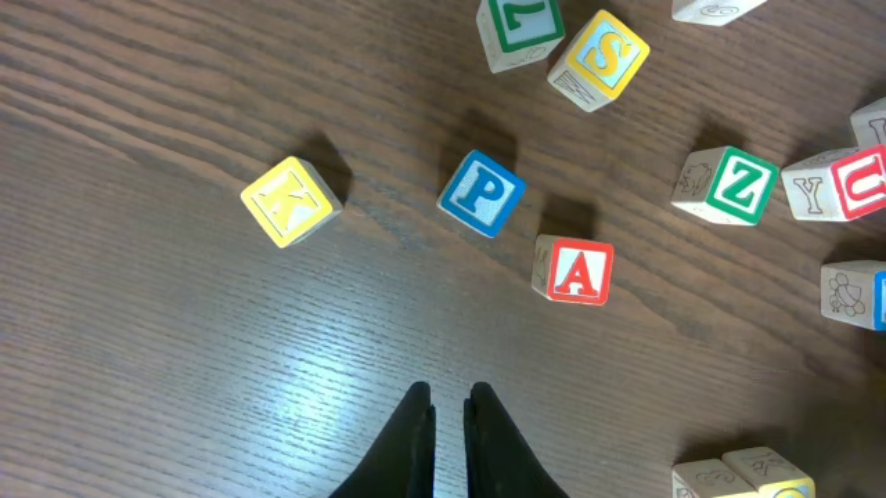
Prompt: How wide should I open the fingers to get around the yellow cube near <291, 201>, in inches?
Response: 1.3in

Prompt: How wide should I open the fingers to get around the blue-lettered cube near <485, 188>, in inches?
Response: 1.2in

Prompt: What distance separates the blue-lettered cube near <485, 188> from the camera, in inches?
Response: 8.0in

